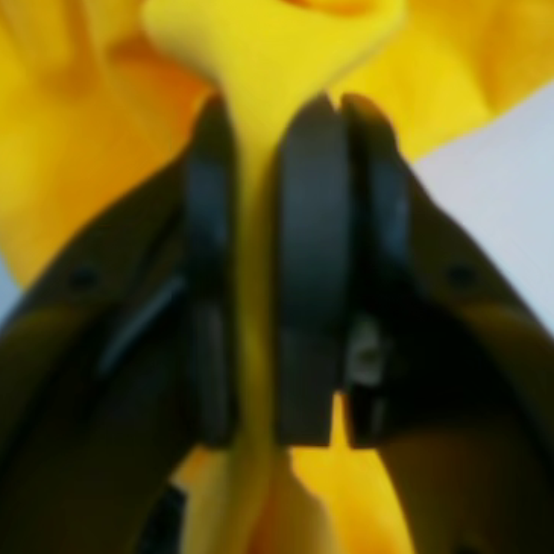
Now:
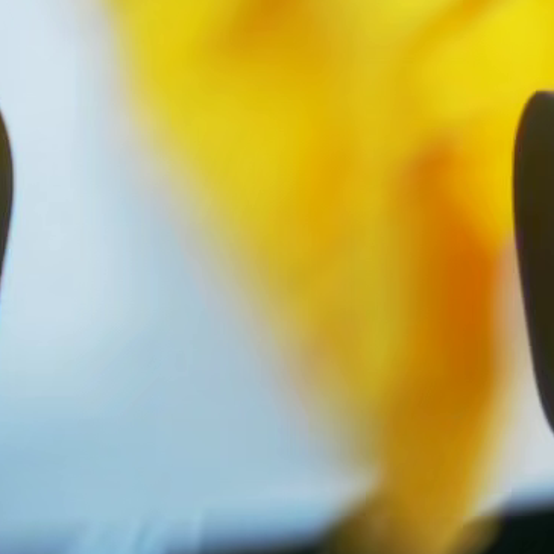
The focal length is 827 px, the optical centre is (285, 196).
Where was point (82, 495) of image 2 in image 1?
out of view
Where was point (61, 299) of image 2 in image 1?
out of view
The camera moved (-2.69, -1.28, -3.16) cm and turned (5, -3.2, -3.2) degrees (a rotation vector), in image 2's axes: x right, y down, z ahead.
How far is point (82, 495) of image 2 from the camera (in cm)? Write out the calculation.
Match in image 1: out of view, so can't triangulate
Depth: about 28.2 cm
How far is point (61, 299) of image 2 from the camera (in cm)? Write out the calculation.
Match in image 1: out of view, so can't triangulate
Depth: about 25.9 cm
